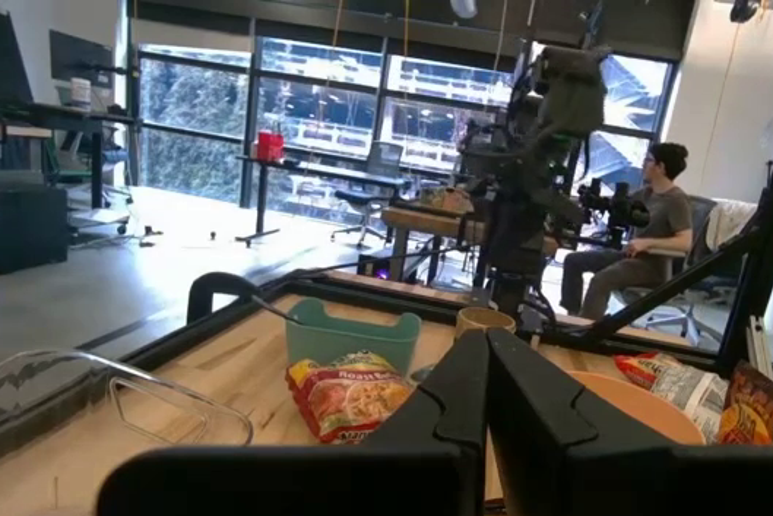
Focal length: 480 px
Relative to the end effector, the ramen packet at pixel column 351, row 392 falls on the left.
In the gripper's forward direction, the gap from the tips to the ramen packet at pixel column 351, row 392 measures 0.26 m.
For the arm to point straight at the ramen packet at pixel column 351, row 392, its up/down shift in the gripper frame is 0.19 m down.
